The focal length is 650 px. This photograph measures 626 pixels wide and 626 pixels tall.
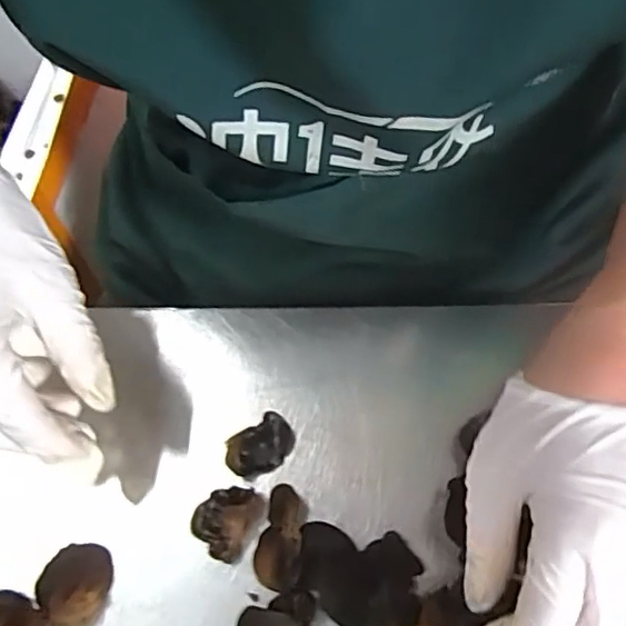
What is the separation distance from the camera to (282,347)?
355mm

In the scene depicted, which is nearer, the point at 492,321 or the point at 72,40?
the point at 72,40

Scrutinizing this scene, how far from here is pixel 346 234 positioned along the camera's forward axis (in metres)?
0.33

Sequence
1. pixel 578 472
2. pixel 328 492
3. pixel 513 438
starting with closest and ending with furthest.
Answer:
pixel 578 472, pixel 513 438, pixel 328 492

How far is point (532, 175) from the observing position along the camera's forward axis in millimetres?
355

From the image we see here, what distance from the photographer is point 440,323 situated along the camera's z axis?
0.35m

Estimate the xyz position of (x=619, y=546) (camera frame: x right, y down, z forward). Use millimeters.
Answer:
(104, 80, 218)

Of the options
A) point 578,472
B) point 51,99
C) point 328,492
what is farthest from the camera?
point 51,99

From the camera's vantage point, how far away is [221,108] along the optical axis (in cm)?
25.9

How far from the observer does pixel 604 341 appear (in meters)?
0.26

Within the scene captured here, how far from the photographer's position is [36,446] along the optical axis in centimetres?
27.3

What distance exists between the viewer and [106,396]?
0.28 metres

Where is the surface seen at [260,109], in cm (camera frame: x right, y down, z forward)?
(-2.0, -7.8, 26.2)

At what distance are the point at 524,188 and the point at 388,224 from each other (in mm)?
81

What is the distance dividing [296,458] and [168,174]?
0.19 m

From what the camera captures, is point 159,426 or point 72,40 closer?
point 72,40

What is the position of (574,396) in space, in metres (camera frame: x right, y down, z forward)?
(0.098, 0.033, 0.245)

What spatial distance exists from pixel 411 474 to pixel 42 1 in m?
0.25

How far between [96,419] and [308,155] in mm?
169

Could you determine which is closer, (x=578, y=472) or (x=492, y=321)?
(x=578, y=472)

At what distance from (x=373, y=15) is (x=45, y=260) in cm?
15.9

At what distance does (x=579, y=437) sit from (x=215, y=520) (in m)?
0.17

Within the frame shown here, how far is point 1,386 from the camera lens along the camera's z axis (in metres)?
0.25
